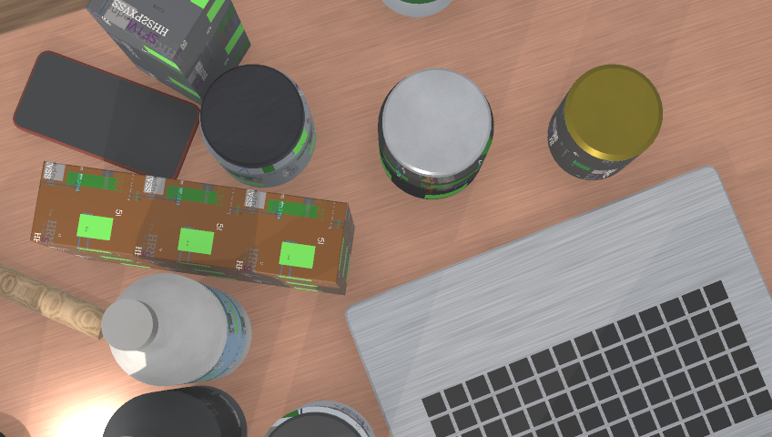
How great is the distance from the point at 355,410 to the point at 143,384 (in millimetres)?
176

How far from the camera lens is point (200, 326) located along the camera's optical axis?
797 mm

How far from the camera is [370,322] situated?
3.257ft

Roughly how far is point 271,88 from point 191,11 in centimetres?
10.0

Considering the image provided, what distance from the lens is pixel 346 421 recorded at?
2.808ft

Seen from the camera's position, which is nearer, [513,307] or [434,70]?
[434,70]

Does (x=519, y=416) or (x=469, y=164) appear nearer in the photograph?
(x=469, y=164)

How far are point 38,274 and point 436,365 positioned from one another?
338 millimetres

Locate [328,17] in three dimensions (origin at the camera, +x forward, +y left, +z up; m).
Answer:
(1.034, 0.049, 0.170)

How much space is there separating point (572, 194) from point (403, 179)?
157 mm

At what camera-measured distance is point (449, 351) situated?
990mm

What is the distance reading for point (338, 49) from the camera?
1.031 meters

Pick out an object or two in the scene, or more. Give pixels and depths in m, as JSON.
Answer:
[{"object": "can", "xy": [604, 122], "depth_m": 0.911}, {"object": "box", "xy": [194, 228], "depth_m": 0.850}]

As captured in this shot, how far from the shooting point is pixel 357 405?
3.271ft

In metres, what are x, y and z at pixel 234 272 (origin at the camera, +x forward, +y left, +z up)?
(0.890, 0.111, -0.040)

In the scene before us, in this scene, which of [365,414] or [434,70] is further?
[365,414]

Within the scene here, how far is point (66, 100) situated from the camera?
1019 mm

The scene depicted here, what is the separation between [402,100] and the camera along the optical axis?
904mm
